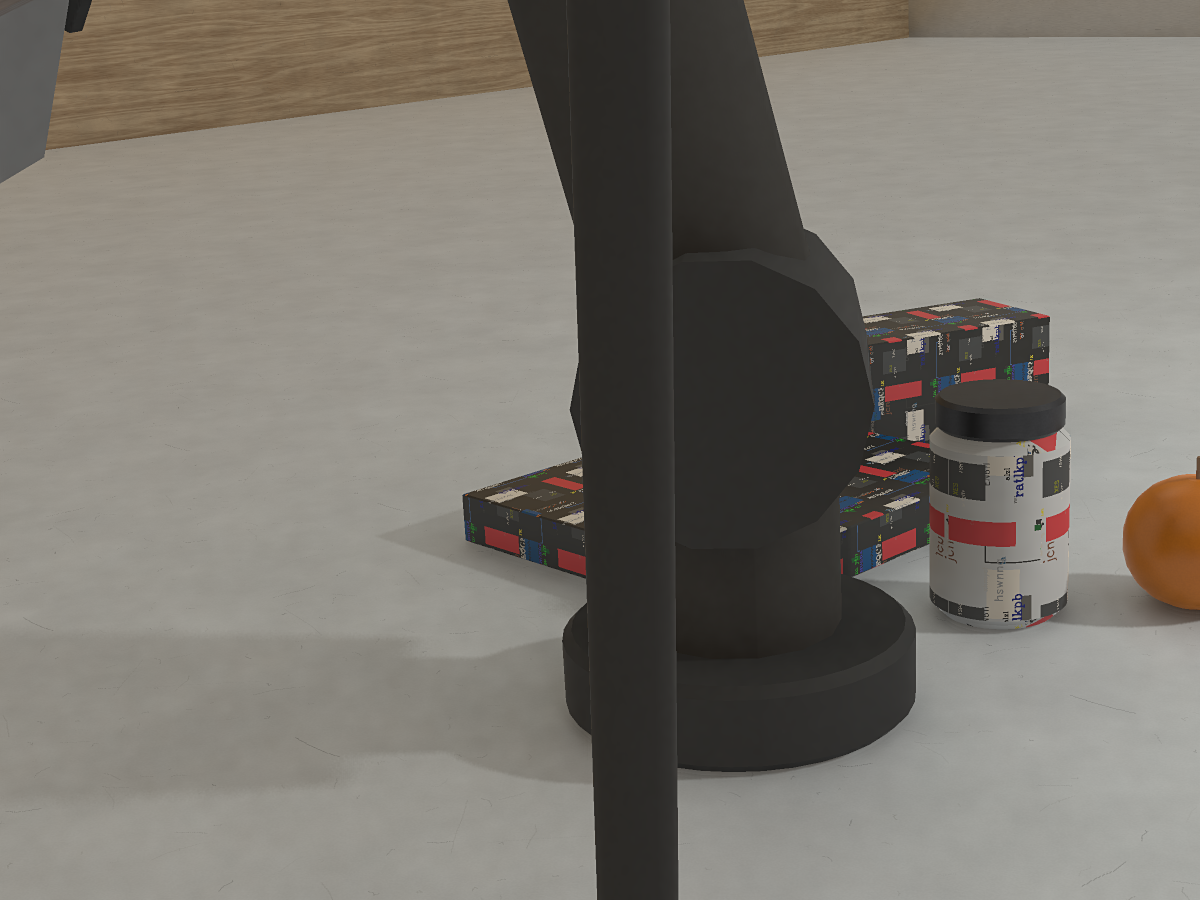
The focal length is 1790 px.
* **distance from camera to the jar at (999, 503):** 773 mm
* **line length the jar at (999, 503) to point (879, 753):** 146 mm
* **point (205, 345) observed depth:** 1475 mm
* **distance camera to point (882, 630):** 709 mm
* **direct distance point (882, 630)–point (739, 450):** 113 mm
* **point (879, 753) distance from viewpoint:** 683 mm
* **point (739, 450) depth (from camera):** 647 mm
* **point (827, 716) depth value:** 669 mm
